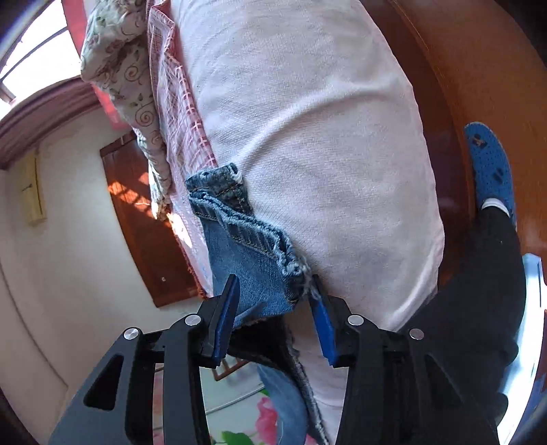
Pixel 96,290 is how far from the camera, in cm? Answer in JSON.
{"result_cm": 157.5}
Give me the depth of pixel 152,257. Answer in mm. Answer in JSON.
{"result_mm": 1798}
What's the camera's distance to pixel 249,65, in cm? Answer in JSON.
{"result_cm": 8.8}
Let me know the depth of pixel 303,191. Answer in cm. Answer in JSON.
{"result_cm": 10.3}
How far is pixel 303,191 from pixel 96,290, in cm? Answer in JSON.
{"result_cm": 248.6}
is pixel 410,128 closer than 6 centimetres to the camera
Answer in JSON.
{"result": false}
